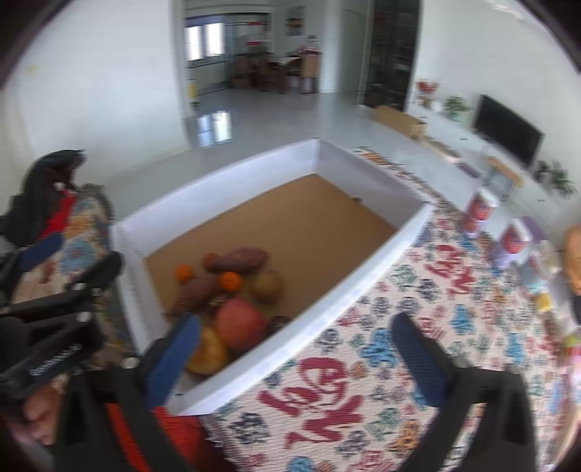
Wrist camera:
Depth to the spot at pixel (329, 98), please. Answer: Maybe 3245 millimetres.
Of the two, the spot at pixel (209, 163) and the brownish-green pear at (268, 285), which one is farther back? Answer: The spot at pixel (209, 163), by depth.
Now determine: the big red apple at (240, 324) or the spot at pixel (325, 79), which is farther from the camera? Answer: That would be the spot at pixel (325, 79).
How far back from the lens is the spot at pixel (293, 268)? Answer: 365 millimetres or so.
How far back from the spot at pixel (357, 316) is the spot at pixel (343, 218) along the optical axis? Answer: 129 millimetres more distance.
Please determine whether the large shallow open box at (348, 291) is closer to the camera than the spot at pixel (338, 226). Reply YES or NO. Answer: YES
